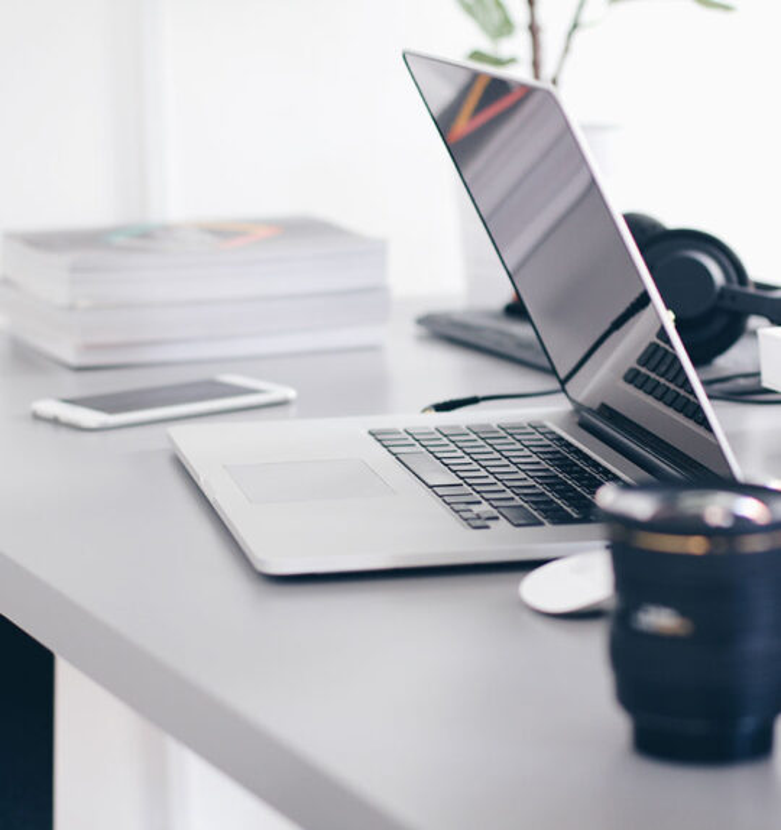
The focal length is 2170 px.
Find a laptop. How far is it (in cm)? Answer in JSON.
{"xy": [486, 451], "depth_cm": 113.2}
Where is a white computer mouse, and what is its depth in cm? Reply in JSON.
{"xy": [570, 584], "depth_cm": 92.5}
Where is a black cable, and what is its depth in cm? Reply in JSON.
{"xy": [483, 399], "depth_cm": 131.4}
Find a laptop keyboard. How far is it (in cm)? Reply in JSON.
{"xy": [502, 472], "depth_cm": 108.7}
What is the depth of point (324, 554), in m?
0.966
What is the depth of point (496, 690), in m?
0.861
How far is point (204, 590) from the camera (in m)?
0.958
